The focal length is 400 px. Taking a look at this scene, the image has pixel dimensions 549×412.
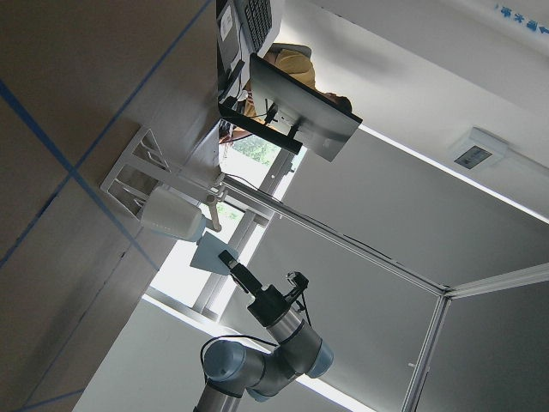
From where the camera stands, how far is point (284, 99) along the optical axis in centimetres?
108.2

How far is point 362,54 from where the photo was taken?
92.46 inches

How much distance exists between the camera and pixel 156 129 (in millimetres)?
749

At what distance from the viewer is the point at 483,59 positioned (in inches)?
85.31

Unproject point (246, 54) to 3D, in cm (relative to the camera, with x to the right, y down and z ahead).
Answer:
(-10.1, -54.9, 142.5)

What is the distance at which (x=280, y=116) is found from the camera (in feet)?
4.038

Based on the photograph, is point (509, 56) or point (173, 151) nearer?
point (173, 151)

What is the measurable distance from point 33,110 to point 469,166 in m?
2.727

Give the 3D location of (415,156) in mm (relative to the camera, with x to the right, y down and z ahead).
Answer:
(1014, -373, 2879)

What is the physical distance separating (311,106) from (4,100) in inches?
29.43

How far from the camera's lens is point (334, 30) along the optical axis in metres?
2.291

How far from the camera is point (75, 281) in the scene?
74.0 centimetres

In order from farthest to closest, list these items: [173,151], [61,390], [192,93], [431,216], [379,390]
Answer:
[431,216], [379,390], [61,390], [173,151], [192,93]

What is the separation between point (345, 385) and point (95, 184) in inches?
85.67

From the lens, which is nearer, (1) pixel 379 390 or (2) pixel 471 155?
(1) pixel 379 390

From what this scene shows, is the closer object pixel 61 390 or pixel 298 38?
pixel 61 390

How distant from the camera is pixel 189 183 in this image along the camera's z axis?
0.661m

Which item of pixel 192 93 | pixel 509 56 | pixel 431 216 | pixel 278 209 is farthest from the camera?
pixel 431 216

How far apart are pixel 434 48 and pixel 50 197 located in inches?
85.76

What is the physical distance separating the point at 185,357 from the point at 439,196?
198.5cm

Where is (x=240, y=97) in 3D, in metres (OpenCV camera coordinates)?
(-0.133, -0.429, 1.545)

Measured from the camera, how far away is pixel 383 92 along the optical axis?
2.551 metres

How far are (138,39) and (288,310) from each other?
54.9cm
